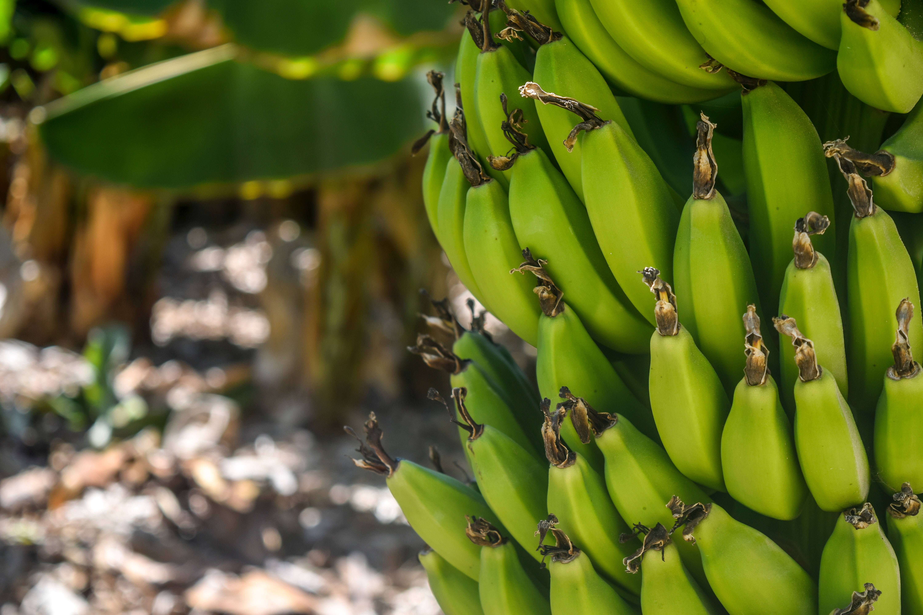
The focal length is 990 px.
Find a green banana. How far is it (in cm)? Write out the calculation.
Location: (712, 270)
Edge pixels: (703, 115), (728, 395)
Size in pixels = sqrt((728 - 703)^2 + (395 - 115)^2) = 281 px
Real size ≈ 13.5 cm
Distance from the camera = focal length * real size / size in pixels = 990 * 13.5 / 281 = 47.6 cm
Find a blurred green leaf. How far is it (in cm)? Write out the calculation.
Location: (225, 123)
Edge pixels: (40, 128), (419, 117)
Size in pixels = sqrt((419 - 40)^2 + (128 - 117)^2) = 379 px
Real size ≈ 69.0 cm
Distance from the camera = focal length * real size / size in pixels = 990 * 69.0 / 379 = 180.2 cm
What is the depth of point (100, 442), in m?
1.868
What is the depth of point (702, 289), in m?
0.473
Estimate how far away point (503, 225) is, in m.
0.527
